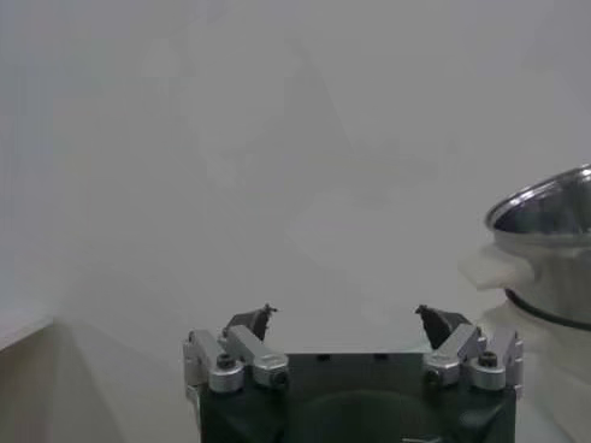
- I want to know how far pixel (390, 222) is from the camera. (in cm) Number only.
= 57.1
- How far into the scene is pixel (188, 95), counting from the camera? (in cm) Number only.
= 56.7
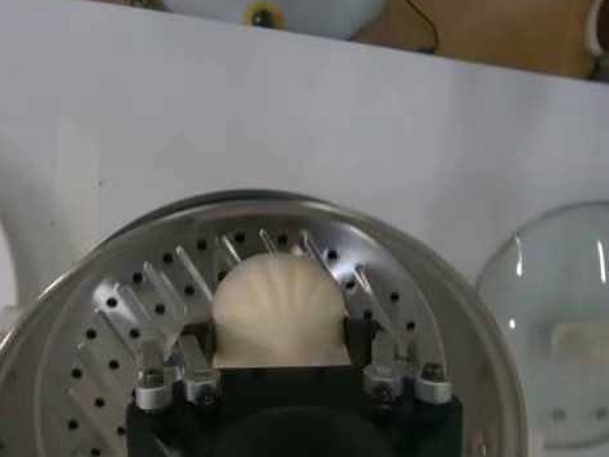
- I want to know how far pixel (565, 303) is from the camera. (in cm) Number only.
= 51.4
- How far into the scene is pixel (295, 103), counting from the camera? (in cm) Number only.
= 42.0
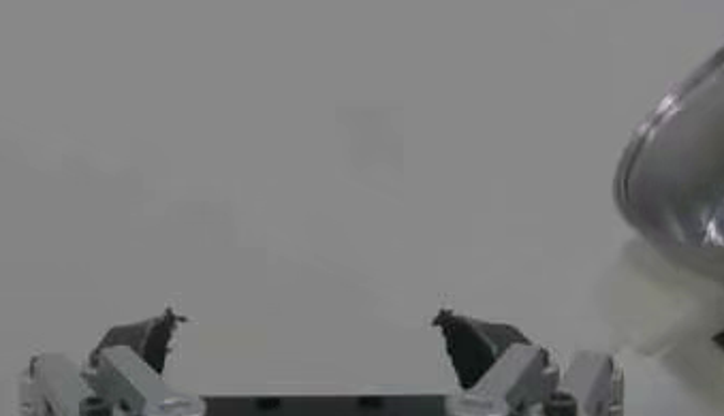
- I want to know how far the steamer at (697, 188) is from the camera. (in cm) Number only.
= 42.2
- How far into the scene is pixel (605, 22), counting from the camera? (in cm) Number only.
= 56.1
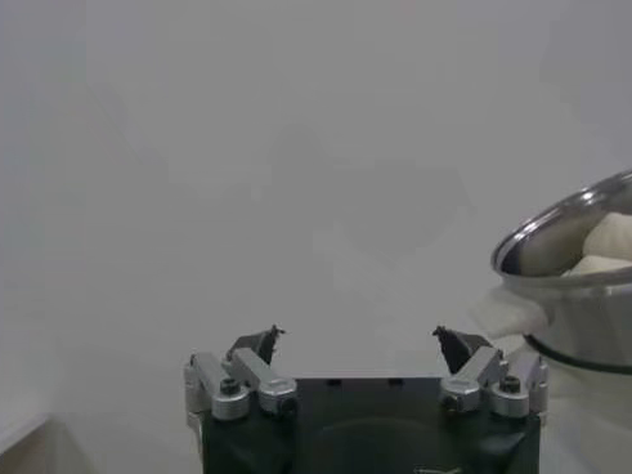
- I want to know how far pixel (81, 434) is from the camera. (in cm) Number only.
= 61.9
- How far into the scene is pixel (308, 147), counting from the camera? (in cm) Number only.
= 56.9
